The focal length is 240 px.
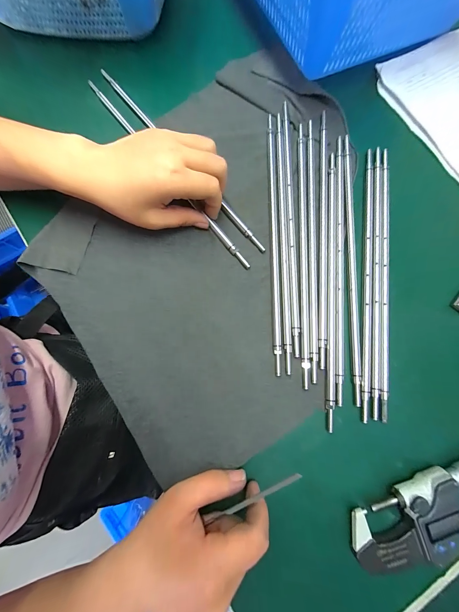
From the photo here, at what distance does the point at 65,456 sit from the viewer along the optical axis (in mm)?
305

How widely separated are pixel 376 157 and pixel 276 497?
0.355 m

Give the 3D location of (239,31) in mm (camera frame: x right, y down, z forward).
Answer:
(13, -382, 341)

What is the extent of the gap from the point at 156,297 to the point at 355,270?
0.654ft

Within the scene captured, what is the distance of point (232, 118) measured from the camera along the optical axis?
0.914ft

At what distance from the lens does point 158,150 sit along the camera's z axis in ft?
0.642

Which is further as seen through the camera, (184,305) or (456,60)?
(456,60)

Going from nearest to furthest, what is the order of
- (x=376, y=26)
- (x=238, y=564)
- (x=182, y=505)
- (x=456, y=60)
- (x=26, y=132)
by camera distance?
(x=238, y=564)
(x=182, y=505)
(x=26, y=132)
(x=376, y=26)
(x=456, y=60)

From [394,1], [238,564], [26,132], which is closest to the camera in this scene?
[238,564]

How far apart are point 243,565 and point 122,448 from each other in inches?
10.07

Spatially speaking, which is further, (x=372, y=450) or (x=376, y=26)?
(x=376, y=26)

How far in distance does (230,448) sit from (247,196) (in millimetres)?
249

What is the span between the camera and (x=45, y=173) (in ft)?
0.641

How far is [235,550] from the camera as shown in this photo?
0.157 metres

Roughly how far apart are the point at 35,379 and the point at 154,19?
442 mm

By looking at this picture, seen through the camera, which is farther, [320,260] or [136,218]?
[320,260]

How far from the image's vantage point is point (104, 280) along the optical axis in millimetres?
240

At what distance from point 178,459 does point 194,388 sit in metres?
0.061

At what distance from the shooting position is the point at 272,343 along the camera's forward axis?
0.228 metres

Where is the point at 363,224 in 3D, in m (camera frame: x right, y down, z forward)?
(0.139, -0.084, 0.253)

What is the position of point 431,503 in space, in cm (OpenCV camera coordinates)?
(15.5, 15.2, 18.6)

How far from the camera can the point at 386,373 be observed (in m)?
0.224

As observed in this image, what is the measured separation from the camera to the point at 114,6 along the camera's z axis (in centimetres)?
25.5
